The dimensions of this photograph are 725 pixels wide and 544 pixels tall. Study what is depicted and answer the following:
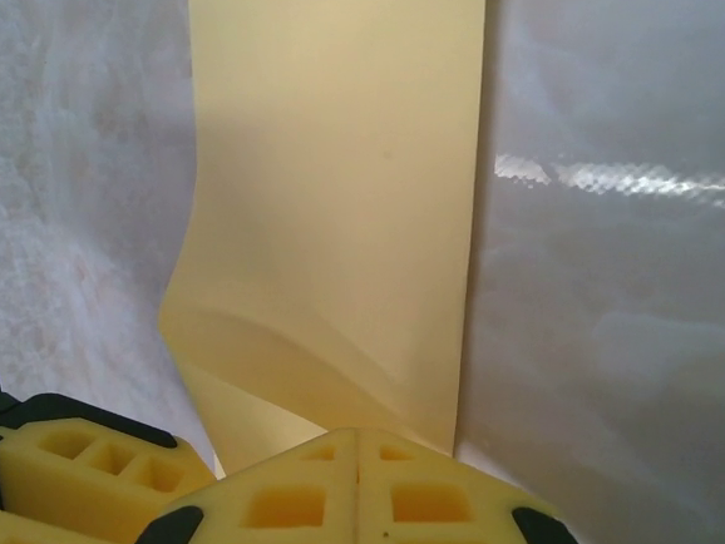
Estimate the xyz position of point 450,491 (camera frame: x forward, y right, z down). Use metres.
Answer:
(0.070, 0.013, 0.031)

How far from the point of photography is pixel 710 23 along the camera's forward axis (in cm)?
6.1

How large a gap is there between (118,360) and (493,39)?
205 mm

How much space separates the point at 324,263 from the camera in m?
0.115

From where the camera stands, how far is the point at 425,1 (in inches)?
3.38

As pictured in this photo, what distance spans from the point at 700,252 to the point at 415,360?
0.054m

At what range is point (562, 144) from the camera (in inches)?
2.96

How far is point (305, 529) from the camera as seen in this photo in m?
0.059

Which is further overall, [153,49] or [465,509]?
[153,49]

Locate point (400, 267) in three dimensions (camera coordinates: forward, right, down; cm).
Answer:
(10.0, 0.8, -0.1)

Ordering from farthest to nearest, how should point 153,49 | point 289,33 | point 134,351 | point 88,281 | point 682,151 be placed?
1. point 88,281
2. point 134,351
3. point 153,49
4. point 289,33
5. point 682,151

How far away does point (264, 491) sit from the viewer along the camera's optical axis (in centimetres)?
7.0

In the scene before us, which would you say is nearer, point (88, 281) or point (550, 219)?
point (550, 219)

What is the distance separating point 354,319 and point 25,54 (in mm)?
231

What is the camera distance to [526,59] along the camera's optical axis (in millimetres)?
77

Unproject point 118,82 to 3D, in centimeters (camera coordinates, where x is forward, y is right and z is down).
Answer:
(17.0, -8.6, -6.7)

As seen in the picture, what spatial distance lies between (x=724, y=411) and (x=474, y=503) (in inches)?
1.44

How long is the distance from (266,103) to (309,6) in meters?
0.025

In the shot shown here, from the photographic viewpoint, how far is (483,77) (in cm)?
8.1

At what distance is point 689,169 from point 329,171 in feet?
0.222

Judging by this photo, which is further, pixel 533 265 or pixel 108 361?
pixel 108 361

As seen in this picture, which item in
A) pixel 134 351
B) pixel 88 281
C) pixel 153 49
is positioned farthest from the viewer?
pixel 88 281

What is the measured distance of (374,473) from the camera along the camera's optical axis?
0.238 ft
